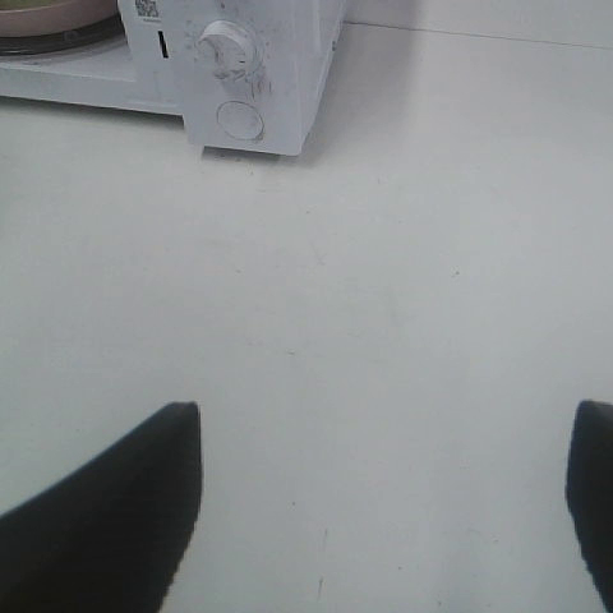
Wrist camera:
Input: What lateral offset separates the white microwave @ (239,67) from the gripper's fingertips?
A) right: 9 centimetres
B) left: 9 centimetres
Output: B)
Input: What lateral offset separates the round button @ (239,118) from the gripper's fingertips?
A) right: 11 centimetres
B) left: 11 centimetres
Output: B)
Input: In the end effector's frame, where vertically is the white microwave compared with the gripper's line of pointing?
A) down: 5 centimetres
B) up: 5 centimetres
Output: B)
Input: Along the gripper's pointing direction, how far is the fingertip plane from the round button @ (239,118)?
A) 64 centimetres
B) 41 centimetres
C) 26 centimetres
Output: B)
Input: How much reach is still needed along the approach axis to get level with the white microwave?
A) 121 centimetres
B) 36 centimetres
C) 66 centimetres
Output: B)
